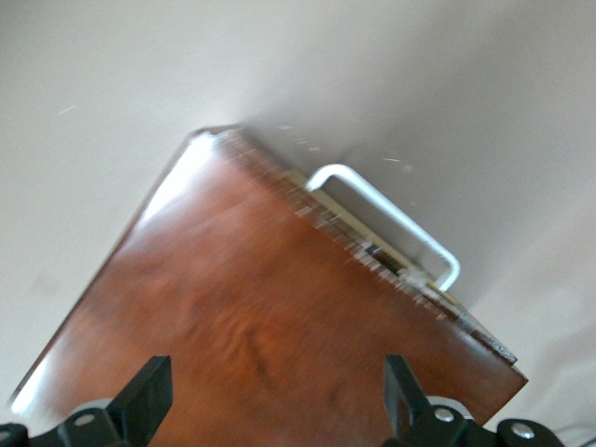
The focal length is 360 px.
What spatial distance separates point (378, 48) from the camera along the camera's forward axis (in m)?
0.421

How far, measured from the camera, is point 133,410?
4.64 inches

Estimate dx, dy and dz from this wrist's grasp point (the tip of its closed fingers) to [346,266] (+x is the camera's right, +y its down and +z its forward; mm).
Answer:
(45, -33, 105)

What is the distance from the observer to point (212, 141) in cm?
24.1

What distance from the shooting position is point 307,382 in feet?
0.969

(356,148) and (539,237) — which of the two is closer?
(356,148)

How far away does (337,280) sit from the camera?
0.893 feet

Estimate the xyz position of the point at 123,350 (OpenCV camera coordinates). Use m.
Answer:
(-0.136, 0.094, 0.275)

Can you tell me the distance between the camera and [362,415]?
30.9 cm

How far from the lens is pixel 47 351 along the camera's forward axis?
272 mm

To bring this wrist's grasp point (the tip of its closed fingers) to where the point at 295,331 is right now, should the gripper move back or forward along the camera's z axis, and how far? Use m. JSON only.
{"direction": "forward", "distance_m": 0.117}

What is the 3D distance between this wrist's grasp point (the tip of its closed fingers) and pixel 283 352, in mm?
127

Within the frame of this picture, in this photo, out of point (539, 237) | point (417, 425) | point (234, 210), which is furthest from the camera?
point (539, 237)

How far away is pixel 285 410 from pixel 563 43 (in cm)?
51.8

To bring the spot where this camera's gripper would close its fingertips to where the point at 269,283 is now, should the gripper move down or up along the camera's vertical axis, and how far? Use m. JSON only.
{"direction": "up", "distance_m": 0.021}

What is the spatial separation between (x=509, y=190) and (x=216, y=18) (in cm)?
42.5

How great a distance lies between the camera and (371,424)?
31.3 centimetres

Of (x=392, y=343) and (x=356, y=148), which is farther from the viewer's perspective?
(x=356, y=148)

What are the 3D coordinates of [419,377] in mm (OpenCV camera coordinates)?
(100, 127, 303)

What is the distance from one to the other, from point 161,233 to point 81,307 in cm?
8.5

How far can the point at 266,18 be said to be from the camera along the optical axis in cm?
40.3

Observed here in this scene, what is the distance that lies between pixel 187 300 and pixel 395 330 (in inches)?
6.43

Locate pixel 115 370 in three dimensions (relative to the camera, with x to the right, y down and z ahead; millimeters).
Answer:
(-145, 111, 279)

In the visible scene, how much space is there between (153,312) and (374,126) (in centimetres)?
32.8

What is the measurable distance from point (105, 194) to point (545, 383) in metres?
0.713

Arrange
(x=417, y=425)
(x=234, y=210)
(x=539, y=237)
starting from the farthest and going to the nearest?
1. (x=539, y=237)
2. (x=234, y=210)
3. (x=417, y=425)

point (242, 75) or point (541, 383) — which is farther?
point (541, 383)
